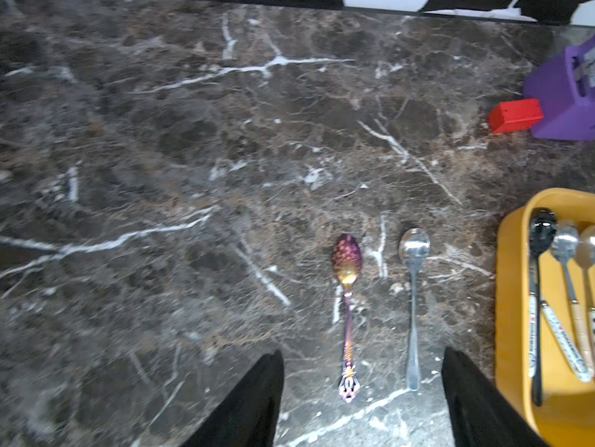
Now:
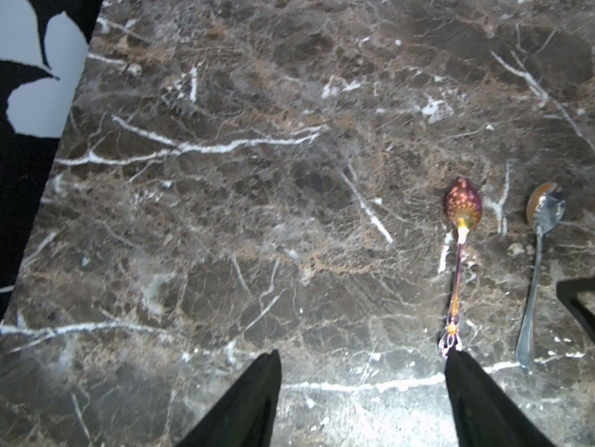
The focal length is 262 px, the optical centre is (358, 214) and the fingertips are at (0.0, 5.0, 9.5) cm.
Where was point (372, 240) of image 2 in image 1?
[271, 306]
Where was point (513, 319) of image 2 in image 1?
[401, 350]
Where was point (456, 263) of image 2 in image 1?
[346, 312]
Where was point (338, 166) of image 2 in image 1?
[232, 242]
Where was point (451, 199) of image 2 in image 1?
[338, 253]
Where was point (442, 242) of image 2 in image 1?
[334, 295]
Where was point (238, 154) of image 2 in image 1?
[128, 247]
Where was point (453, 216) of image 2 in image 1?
[340, 270]
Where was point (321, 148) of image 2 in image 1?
[213, 228]
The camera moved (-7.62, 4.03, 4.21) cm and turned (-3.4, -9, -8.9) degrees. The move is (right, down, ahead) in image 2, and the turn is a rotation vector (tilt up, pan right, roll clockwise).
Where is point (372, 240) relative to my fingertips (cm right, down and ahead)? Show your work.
Same point in image 1: (271, 306)
Lens distortion: small
Without the rotation = (271, 306) rotated by (3.4, 9, 8.9) degrees = (305, 275)
Disparity in x = 305 − 372 = -67 px
Pixels from centre = 305 − 358 = -53 px
Depth = (focal length × move right − pixels from centre × move ahead) / disparity = (262 × (-7.62) − (-53) × 4.21) / (-67) = (-1996.44 − (-223.13)) / (-67) = -1773.31 / (-67) = 26.5 cm
Right of the camera = (x − centre x) × depth / focal length = (372 − 358) × 26.5 / 262 = 1.4 cm
Down from the camera = (y − centre y) × depth / focal length = (240 − 214) × 26.5 / 262 = 2.6 cm
Offset = (right, down, depth) − fingertips = (1.4, 2.6, 26.5) − (0.0, 5.0, 9.5) = (1.4, -2.4, 17.0) cm
Between the fingers? no
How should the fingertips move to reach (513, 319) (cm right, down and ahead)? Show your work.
Same point in image 1: (401, 350)
Lens distortion: small
Without the rotation = (401, 350) rotated by (3.4, 9, 8.9) degrees = (422, 343)
Disparity in x = 422 − 513 = -91 px
Pixels from centre = 422 − 358 = 64 px
Depth = (focal length × move right − pixels from centre × move ahead) / disparity = (262 × (-7.62) − 64 × 4.21) / (-91) = (-1996.44 − 269.44) / (-91) = -2265.88 / (-91) = 24.9 cm
Right of the camera ≈ 14.8 cm
Down from the camera ≈ 9.4 cm
Offset = (right, down, depth) − fingertips = (14.8, 9.4, 24.9) − (0.0, 5.0, 9.5) = (14.8, 4.4, 15.4) cm
Between the fingers? no
